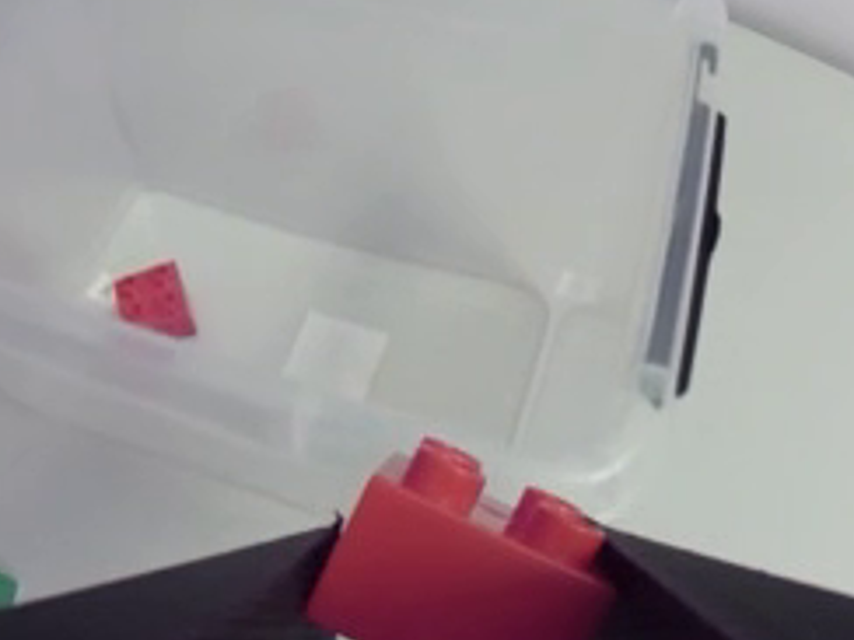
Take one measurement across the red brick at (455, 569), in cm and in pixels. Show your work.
Real span ≈ 3.2 cm
Edge pixels: (349, 518), (592, 634)
Span in the image = √((592 - 349)² + (634 - 518)²) = 269 px
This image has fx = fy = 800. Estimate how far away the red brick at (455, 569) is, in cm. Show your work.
Depth = focal length × real span / span in the image = 800 × 3.2 / 269 = 9.5 cm
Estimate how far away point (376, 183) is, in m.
0.35
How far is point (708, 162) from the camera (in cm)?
21.6
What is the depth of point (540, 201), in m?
0.33
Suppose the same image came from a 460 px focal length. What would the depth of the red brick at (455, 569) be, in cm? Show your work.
Depth = focal length × real span / span in the image = 460 × 3.2 / 269 = 5.5 cm
